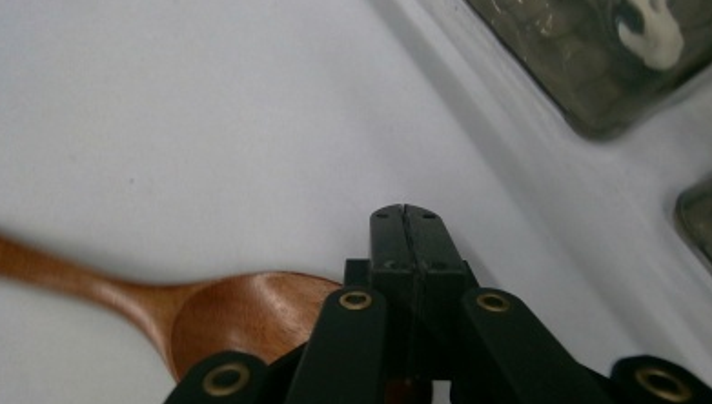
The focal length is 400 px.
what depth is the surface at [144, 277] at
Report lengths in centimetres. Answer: 11.6 centimetres
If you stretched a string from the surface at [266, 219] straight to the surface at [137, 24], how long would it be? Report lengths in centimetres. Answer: 9.3 centimetres
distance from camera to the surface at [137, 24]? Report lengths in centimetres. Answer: 14.7 centimetres
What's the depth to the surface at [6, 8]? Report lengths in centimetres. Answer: 15.3 centimetres
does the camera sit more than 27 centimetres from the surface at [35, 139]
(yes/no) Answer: no
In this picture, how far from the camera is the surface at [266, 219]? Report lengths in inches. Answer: 4.7 inches
